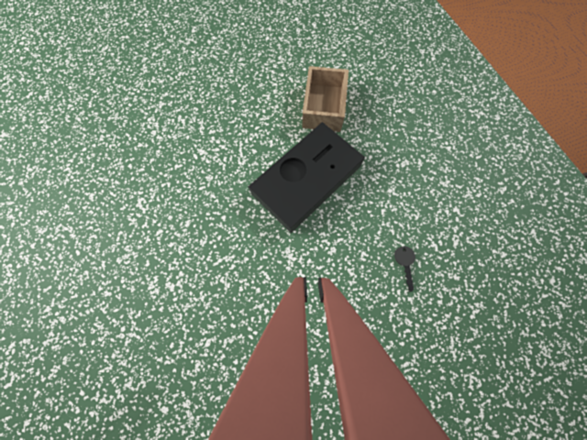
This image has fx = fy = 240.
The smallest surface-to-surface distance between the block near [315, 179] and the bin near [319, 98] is 0.005 meters.
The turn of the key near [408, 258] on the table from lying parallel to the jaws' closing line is 77°.
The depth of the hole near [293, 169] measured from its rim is 0.007 meters.
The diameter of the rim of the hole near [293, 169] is 0.029 meters.
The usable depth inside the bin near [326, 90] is 0.023 meters.
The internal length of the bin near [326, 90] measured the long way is 0.060 meters.
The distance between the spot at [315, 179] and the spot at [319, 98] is 0.123 meters.
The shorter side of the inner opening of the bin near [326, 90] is 0.040 meters.
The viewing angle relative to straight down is 16°.
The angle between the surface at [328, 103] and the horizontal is 0°.
